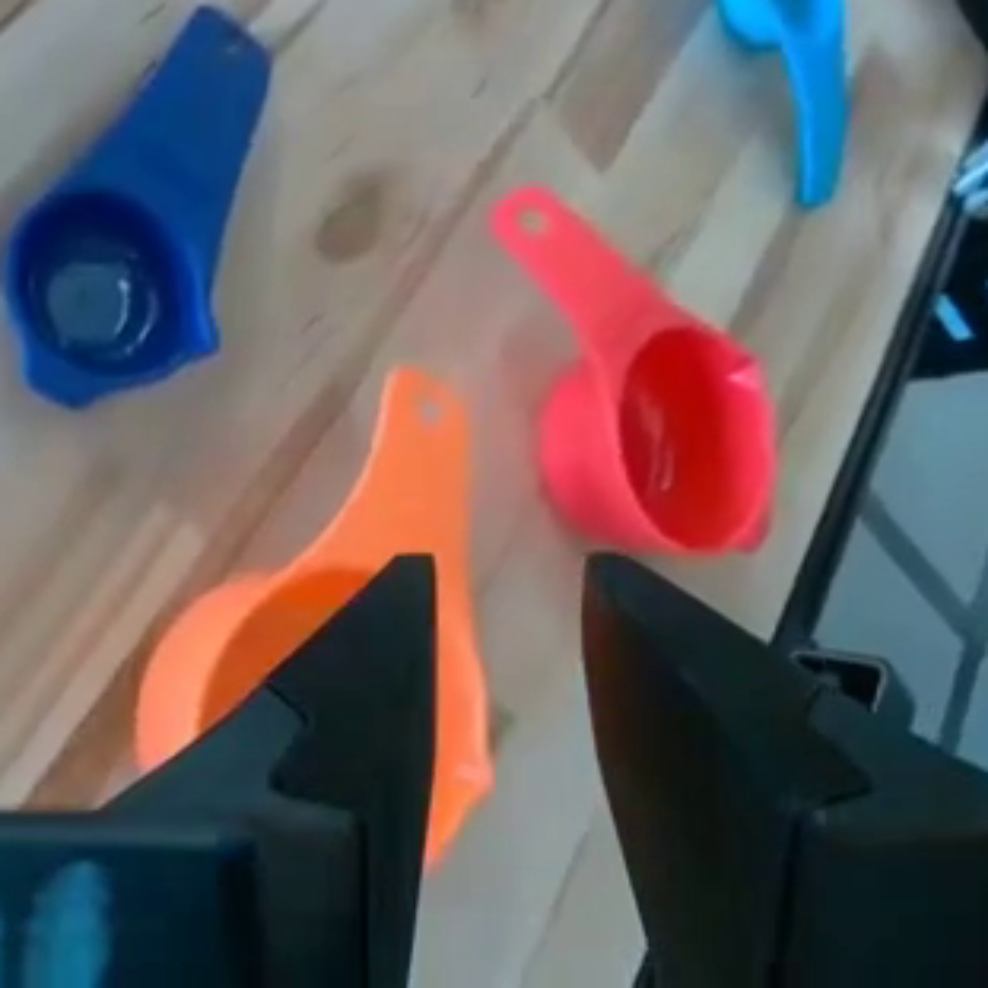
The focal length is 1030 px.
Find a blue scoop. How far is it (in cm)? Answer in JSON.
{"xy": [112, 255], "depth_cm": 27.8}
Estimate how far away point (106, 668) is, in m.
0.276
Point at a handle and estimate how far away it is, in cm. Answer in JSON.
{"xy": [605, 293], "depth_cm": 33.7}
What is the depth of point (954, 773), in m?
0.062
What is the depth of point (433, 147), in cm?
35.8
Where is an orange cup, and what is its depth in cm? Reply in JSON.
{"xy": [252, 621], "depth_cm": 24.6}
